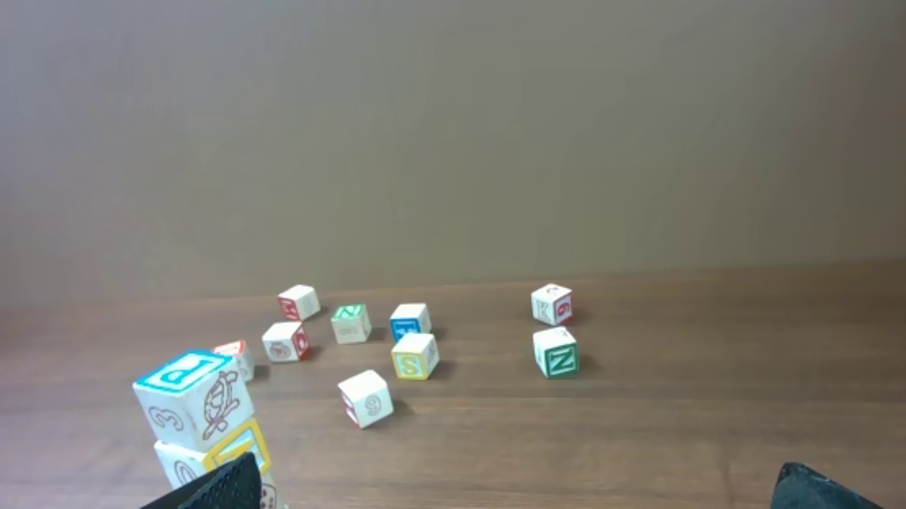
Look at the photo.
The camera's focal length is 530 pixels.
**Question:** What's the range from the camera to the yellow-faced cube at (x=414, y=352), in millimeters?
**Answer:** It's 464 millimeters away.

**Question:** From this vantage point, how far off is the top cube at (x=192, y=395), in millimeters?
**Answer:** 211 millimeters, roughly.

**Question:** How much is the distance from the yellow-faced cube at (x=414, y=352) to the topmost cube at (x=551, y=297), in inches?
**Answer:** Estimated: 5.9 inches.

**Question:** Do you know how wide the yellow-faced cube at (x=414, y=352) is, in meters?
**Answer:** It's about 0.040 meters across.

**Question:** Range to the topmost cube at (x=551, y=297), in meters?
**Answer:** 0.532 meters, roughly.

